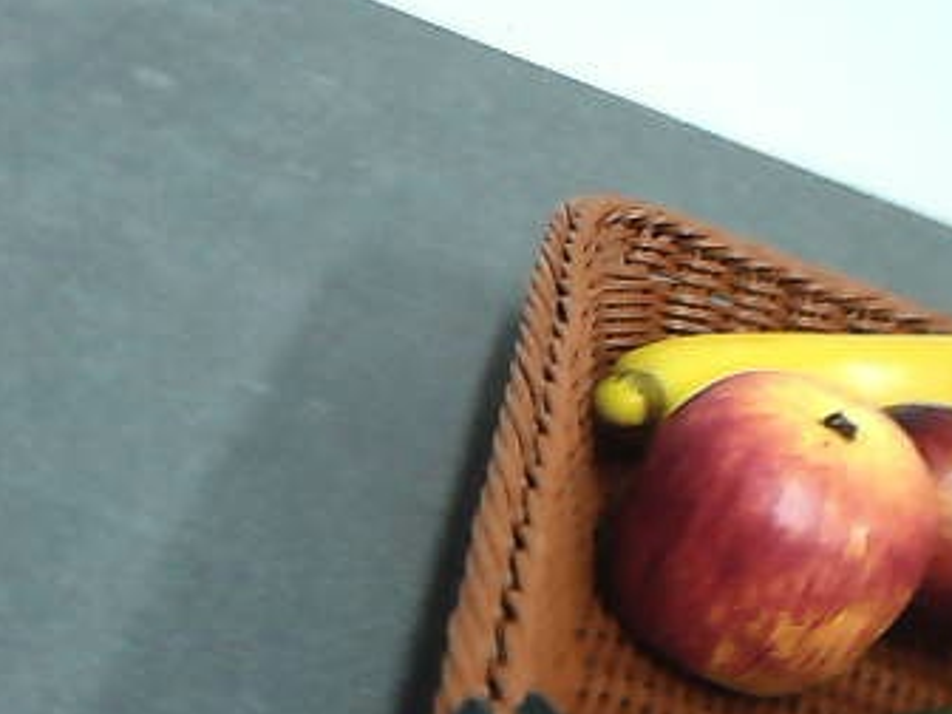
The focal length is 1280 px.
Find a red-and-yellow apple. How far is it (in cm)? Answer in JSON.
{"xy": [777, 511], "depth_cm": 27.5}
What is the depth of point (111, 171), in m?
0.435
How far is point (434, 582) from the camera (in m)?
0.322
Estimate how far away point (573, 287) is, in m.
0.339
